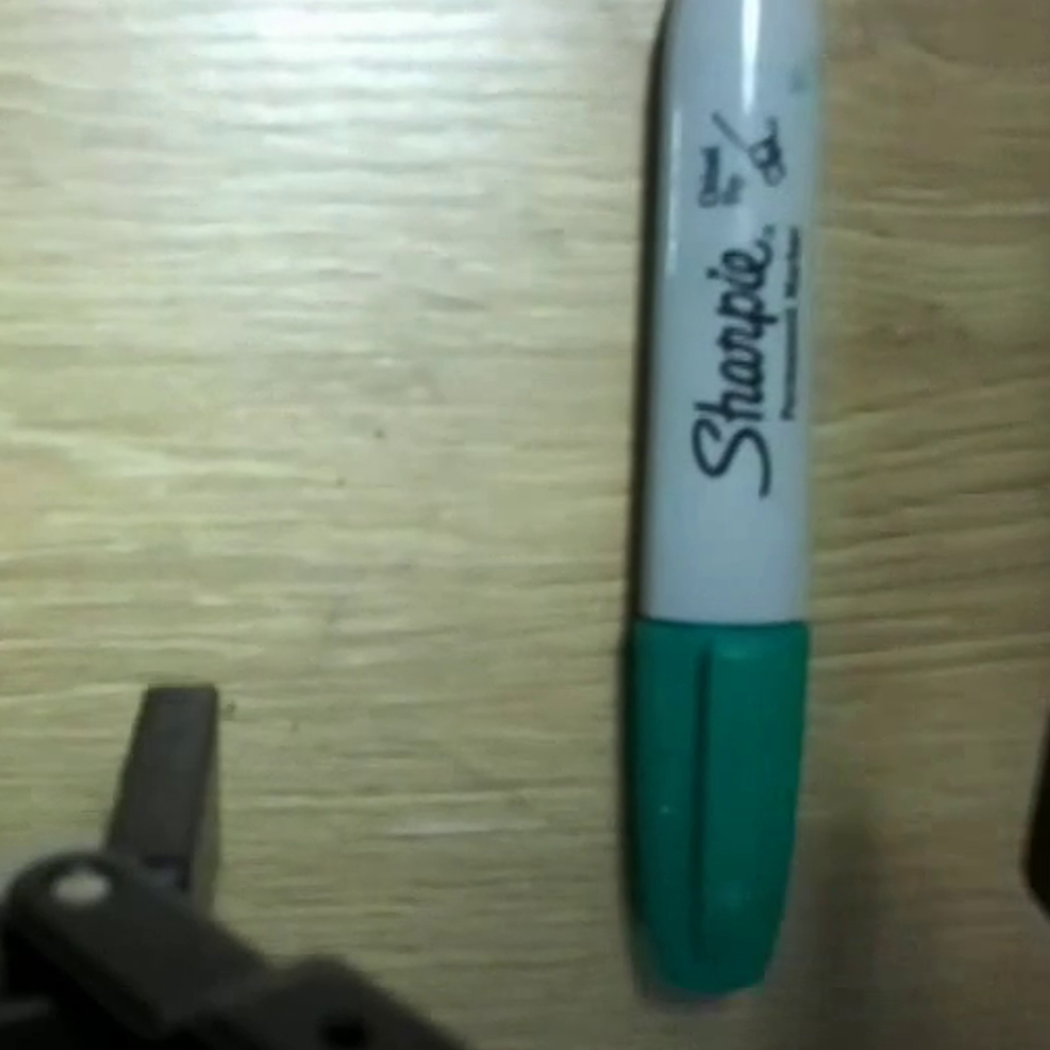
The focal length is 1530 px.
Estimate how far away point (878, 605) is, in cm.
21.5
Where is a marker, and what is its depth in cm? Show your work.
Pixel: (719, 632)
Endpoints: (645, 460), (807, 464)
Size in the image = sqrt((807 - 645)**2 + (464 - 460)**2) = 162 px
Real size ~ 2.0 cm
Depth = focal length * real size / size in the image = 1530 * 2.0 / 162 = 18.9 cm
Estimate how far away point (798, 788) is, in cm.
21.8
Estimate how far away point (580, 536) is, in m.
0.210
